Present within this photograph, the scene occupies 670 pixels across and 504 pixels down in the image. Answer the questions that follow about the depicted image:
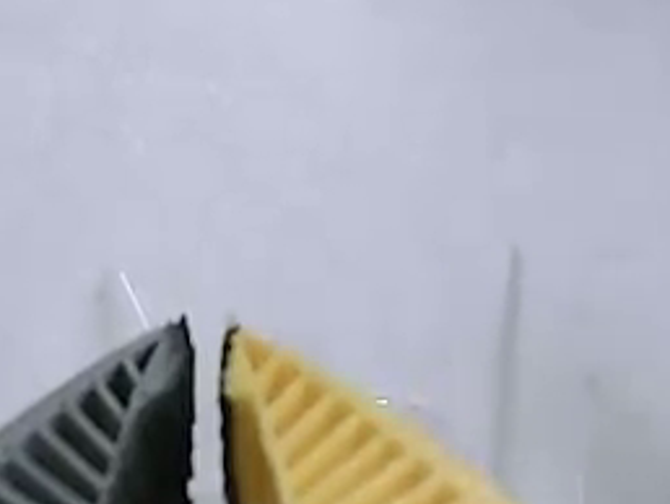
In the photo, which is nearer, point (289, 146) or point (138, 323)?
point (138, 323)

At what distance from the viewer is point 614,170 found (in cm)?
35.1

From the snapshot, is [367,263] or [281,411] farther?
[367,263]

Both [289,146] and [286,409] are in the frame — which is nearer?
[286,409]

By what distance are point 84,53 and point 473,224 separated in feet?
0.40

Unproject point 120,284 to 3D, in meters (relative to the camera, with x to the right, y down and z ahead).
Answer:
(-0.053, 0.008, 0.288)

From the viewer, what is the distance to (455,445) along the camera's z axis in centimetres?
28.3

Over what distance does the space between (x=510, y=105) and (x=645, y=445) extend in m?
0.11

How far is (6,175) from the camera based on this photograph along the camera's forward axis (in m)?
0.30

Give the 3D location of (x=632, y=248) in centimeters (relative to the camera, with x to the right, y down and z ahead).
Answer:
(8.3, -0.1, 33.4)

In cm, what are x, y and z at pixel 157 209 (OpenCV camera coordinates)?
(-4.6, -1.1, 30.5)

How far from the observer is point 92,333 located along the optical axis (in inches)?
10.94

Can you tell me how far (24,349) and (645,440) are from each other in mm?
150

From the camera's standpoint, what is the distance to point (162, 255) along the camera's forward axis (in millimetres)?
296

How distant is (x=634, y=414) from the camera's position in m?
0.30

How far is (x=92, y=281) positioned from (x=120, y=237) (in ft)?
0.05

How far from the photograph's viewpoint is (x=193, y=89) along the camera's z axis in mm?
334

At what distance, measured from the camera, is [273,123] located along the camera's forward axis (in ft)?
1.09

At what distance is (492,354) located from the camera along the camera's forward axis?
30.1 centimetres

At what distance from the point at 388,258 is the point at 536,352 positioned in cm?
4.4

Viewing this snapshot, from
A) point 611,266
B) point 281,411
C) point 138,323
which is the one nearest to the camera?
point 281,411

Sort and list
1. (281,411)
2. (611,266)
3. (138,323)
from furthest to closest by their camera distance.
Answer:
(611,266), (138,323), (281,411)
